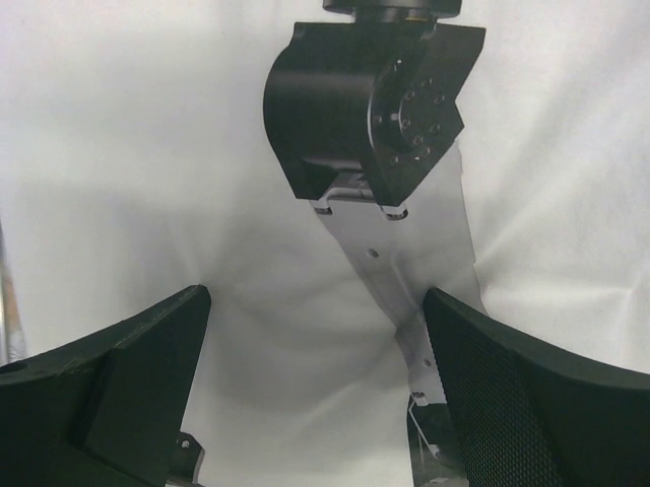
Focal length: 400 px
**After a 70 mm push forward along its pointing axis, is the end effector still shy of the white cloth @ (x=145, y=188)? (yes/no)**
No.

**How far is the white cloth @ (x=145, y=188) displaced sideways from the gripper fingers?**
62 mm left.

